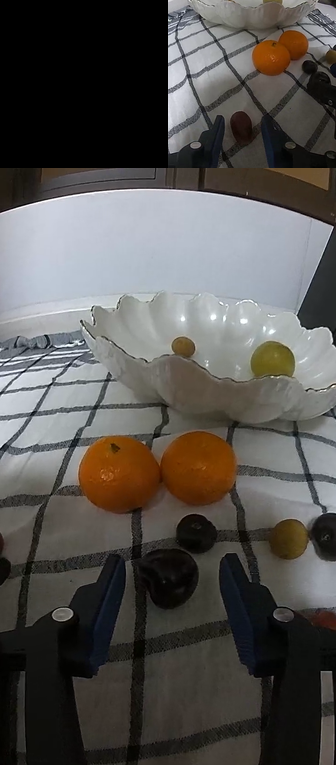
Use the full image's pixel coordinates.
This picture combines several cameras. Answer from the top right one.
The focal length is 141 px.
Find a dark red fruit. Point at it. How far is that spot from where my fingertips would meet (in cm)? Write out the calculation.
Where the fingertips would meet: at (242, 119), depth ~ 13.1 cm
Dark red fruit: at (241, 129), depth ~ 12.0 cm
Forward = object depth - fingertip depth = 12.0 - 13.1 = -1.1 cm
Right of the fingertips ~ -0.1 cm
Down from the fingertips ~ 0.6 cm
Distance = sqrt(forward**2 + right**2 + down**2) = sqrt((-1.1)**2 + (-0.1)**2 + 0.6**2) = 1.3 cm
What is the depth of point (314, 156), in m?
0.066
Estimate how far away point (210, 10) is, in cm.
19.9
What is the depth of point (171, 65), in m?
0.195
